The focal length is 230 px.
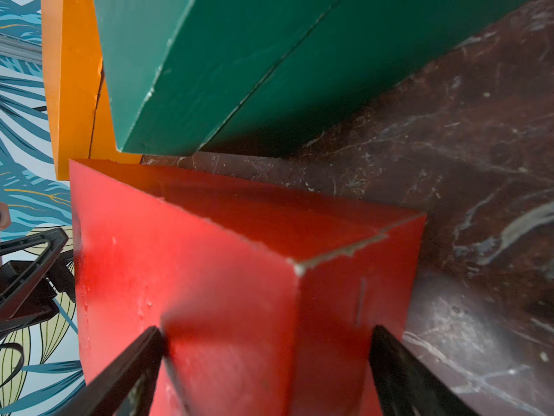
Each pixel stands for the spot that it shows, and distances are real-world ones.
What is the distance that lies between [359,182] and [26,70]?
874mm

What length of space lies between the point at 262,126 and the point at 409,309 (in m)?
0.13

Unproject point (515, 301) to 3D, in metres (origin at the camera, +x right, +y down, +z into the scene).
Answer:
(0.106, 0.039, 0.112)

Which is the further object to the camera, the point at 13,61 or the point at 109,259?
the point at 13,61

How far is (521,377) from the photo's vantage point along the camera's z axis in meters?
0.11

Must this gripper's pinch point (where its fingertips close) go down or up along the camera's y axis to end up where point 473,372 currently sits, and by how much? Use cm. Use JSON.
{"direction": "down", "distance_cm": 2.7}

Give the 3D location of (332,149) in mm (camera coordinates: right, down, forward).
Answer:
(38, -38, 165)

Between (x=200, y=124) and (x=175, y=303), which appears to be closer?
(x=175, y=303)

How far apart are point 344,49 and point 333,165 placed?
79mm

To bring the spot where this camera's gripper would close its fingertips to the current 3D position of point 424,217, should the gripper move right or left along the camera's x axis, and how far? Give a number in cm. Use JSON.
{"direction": "right", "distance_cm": 8.0}

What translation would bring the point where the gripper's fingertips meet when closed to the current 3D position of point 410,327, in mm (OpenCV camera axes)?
(82, 15, 45)

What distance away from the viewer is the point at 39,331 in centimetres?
50.6

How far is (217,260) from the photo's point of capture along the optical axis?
0.07 metres

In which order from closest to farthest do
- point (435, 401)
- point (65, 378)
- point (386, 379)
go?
point (435, 401), point (386, 379), point (65, 378)

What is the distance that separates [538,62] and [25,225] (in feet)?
2.67

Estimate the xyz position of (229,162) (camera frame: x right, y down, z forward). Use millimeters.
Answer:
(-51, -46, 245)

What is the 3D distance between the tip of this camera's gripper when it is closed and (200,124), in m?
0.09

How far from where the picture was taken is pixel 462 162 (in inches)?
4.71

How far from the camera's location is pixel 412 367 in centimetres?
7.4

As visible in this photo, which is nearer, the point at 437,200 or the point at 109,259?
the point at 437,200

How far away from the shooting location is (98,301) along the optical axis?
0.18 meters

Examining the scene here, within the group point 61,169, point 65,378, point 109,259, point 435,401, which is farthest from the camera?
point 65,378

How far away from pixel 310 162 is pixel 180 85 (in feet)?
0.37

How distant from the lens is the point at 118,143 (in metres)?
0.11

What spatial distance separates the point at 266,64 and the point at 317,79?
2.9 cm

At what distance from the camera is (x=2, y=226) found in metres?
0.25

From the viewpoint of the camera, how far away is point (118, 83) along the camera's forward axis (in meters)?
0.10
